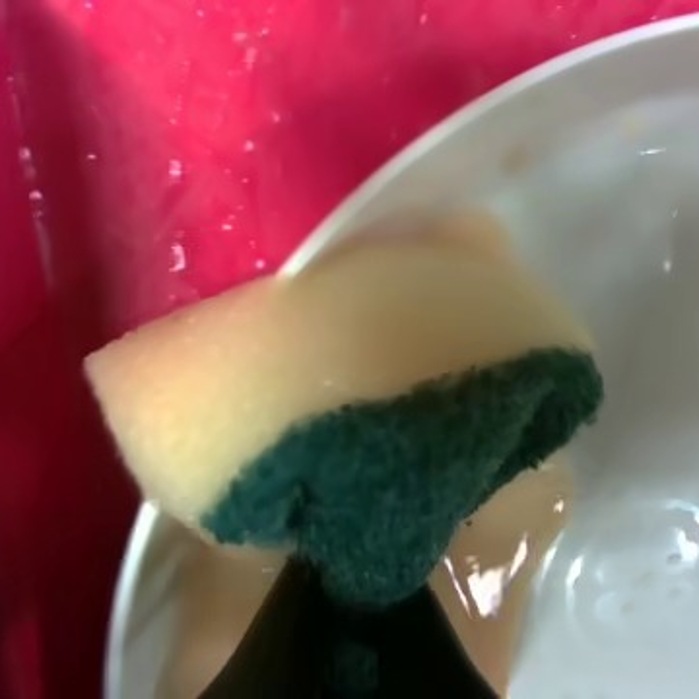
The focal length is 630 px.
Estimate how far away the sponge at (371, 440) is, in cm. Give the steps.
True span: about 4.0 cm
Endpoints: (303, 273), (427, 574)
Span in pixels = sqrt((427 - 303)^2 + (574 - 273)^2) = 326 px
Depth = focal length * true span / span in pixels = 630 * 4.0 / 326 = 7.7 cm
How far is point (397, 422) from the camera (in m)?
0.072
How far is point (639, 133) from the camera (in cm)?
9.0
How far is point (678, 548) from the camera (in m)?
0.113
